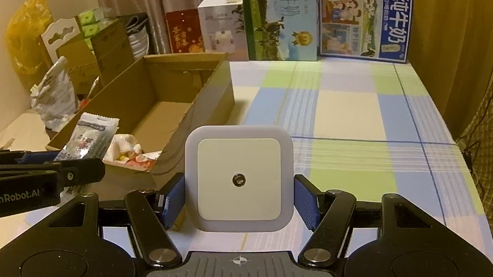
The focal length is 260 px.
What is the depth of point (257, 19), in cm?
70.4
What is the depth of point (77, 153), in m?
0.181
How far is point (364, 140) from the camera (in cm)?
46.0
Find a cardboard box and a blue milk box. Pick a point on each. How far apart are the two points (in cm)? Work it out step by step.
Cardboard box: at (221, 14), depth: about 71.7 cm
Blue milk box: at (366, 21), depth: about 65.5 cm
Difference across the image: about 41.3 cm
Depth difference = 71.7 - 65.5 = 6.2 cm
Straight-line distance = sqrt(difference across the image^2 + depth difference^2) = sqrt(41.3^2 + 6.2^2) = 41.8 cm
